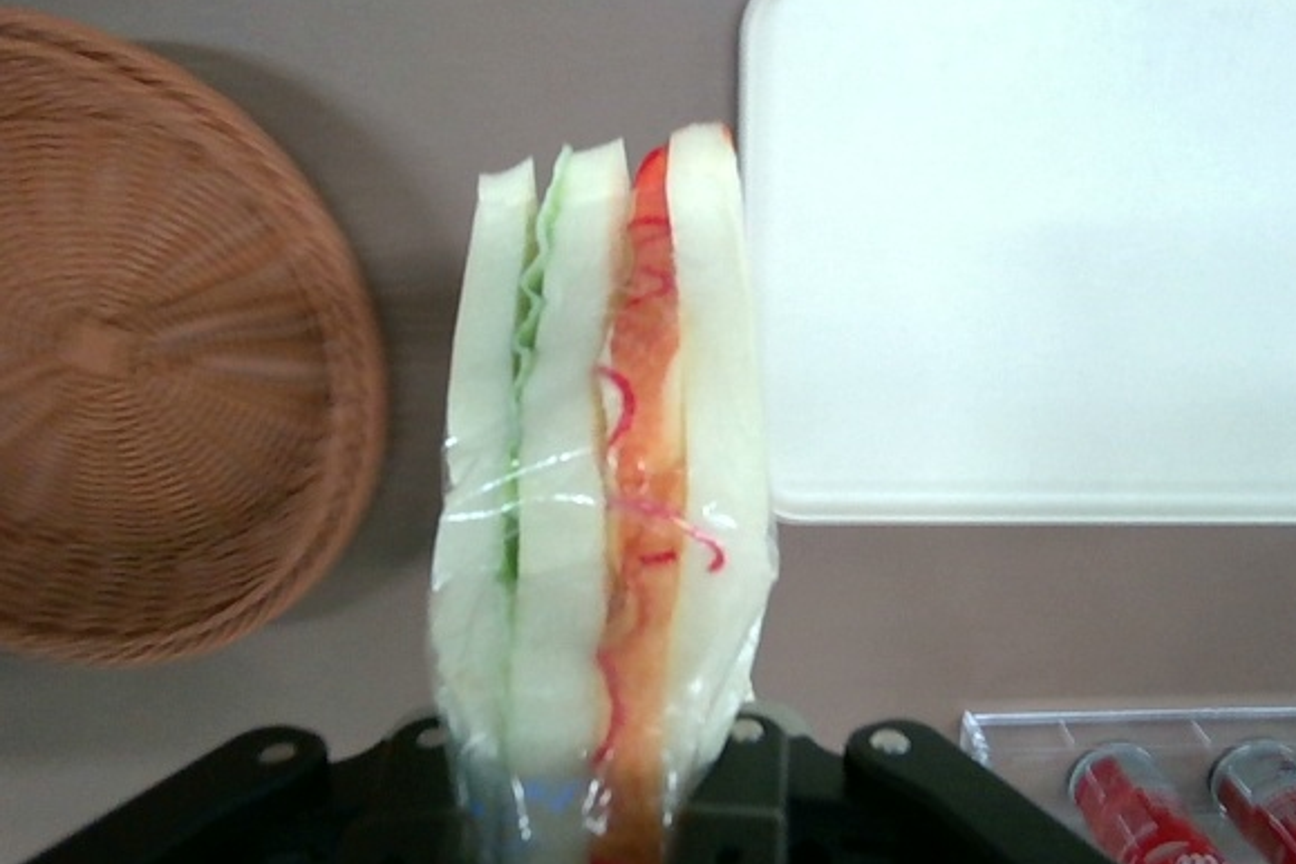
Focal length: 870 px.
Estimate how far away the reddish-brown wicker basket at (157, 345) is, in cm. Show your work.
Actual size ≈ 25.6 cm
Edges: (194, 79), (194, 652)
Size in the image = 652 − 79 = 573 px
Depth = focal length × actual size ÷ size in the image = 870 × 25.6 ÷ 573 = 38.9 cm
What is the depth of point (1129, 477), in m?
0.445
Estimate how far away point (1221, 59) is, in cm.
39.0
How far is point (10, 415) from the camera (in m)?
0.419
